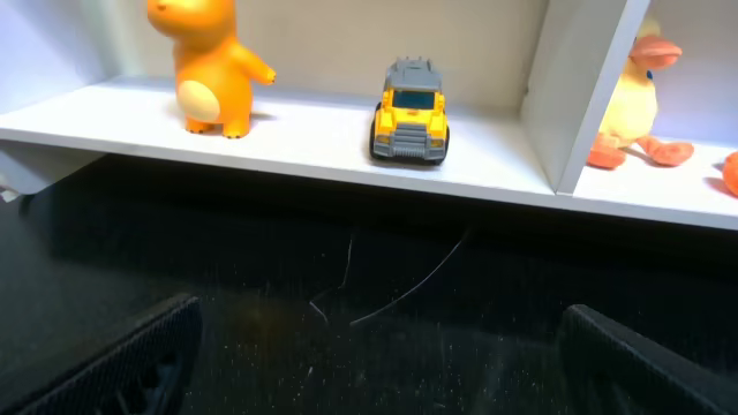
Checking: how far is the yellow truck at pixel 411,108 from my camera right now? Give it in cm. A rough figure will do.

29 cm

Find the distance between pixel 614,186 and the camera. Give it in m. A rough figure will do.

0.30 m

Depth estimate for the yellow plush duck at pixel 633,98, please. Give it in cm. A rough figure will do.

32 cm

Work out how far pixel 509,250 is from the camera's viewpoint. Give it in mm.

364 mm

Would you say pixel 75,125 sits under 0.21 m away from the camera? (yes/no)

No

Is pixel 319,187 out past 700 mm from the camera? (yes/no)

No

